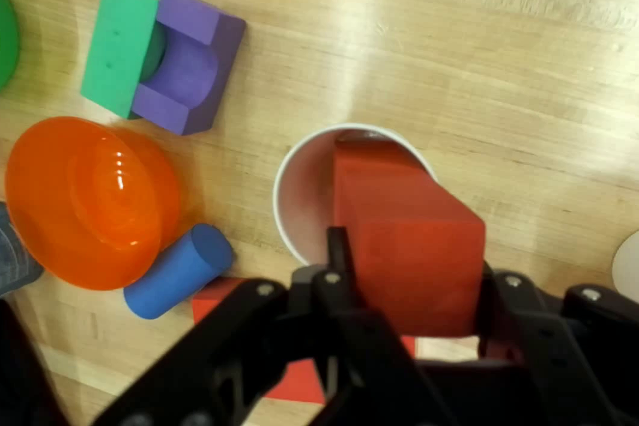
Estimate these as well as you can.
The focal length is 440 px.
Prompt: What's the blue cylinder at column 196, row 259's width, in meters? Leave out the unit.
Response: 0.036

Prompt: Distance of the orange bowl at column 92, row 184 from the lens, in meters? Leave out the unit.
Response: 0.336

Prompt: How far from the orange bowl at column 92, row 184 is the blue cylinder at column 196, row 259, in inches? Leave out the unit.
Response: 4.5

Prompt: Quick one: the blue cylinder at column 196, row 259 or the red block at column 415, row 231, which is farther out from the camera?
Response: blue cylinder

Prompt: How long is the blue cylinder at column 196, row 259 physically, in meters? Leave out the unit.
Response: 0.083

